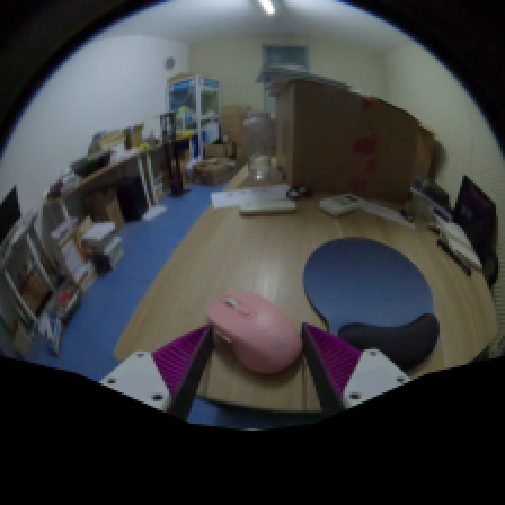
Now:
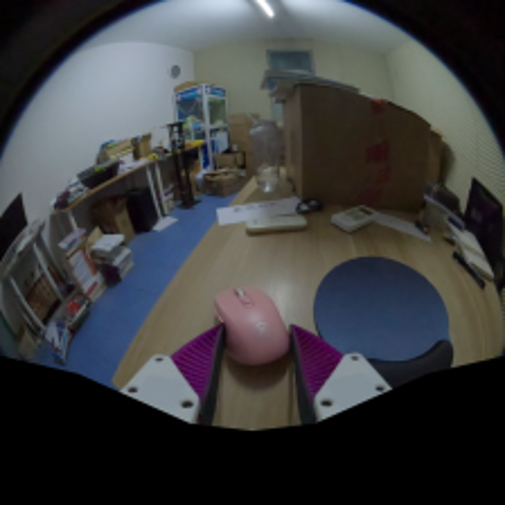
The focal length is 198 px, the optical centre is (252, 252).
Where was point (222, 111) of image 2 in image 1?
[214, 102]
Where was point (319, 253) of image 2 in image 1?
[307, 233]
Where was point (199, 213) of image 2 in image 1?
[189, 201]
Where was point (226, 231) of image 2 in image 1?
[220, 213]
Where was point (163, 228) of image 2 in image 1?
[153, 217]
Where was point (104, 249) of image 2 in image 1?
[95, 238]
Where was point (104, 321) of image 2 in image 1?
[96, 310]
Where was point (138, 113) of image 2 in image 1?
[131, 104]
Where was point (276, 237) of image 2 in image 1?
[267, 219]
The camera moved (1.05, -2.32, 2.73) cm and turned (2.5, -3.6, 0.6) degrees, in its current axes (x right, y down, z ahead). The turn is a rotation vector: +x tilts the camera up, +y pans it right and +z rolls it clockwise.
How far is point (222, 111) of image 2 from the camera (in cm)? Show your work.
Same point in image 1: (214, 102)
Lens distortion: too large to triangulate
Depth by eye: about 302.9 cm
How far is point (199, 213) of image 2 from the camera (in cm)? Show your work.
Same point in image 1: (189, 201)
Lens distortion: small
Without the rotation = (189, 201) rotated by (-2.5, 3.6, -0.6) degrees = (203, 212)
Shift in x = 203 - 199 = 4 px, too small to triangulate
Depth by eye: about 231.2 cm
